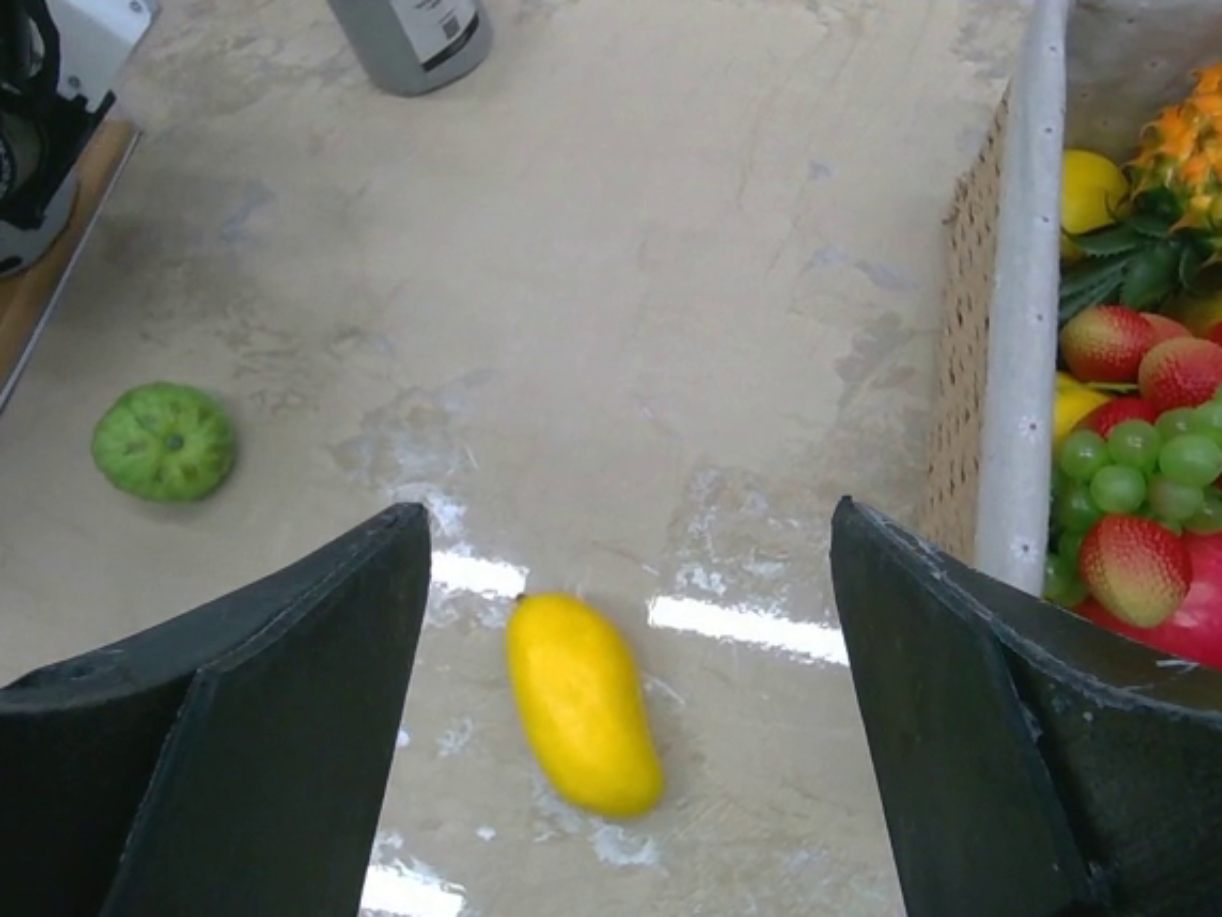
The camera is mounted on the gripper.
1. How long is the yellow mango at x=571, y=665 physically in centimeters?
Measured along its longest side, the yellow mango at x=571, y=665 is about 11.2 cm.
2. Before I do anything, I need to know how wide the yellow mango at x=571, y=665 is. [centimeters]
The real-world width of the yellow mango at x=571, y=665 is close to 6.1 cm.
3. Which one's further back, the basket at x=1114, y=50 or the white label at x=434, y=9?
Of the two, the basket at x=1114, y=50 and the white label at x=434, y=9, the farther is the white label.
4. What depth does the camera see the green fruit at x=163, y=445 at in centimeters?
The distance between the camera and the green fruit at x=163, y=445 comes out to 49.1 cm.
